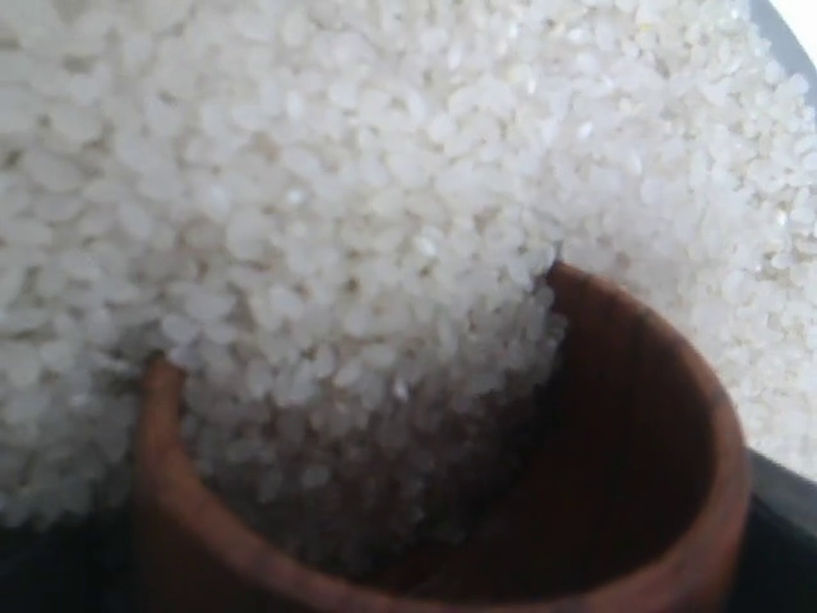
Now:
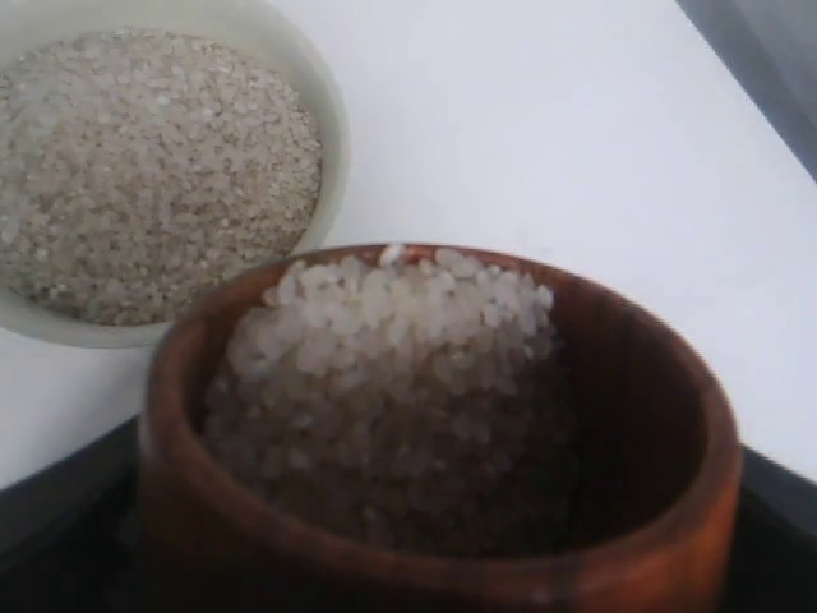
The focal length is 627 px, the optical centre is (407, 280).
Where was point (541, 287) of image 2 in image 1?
moved
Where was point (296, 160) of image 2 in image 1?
out of view
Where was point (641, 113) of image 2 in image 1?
out of view
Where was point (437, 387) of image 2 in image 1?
moved
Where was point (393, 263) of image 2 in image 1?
moved
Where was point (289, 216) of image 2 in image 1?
out of view
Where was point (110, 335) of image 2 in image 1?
out of view
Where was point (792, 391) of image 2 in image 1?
out of view
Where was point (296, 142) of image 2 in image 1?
out of view
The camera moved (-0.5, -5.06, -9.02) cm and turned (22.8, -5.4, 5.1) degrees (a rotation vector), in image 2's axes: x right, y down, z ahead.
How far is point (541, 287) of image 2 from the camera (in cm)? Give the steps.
In image 1: it moved, so can't triangulate
Depth by eye ~ 11.2 cm
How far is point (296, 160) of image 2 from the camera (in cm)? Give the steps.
In image 1: out of view, so can't triangulate
Depth by eye ~ 20.1 cm
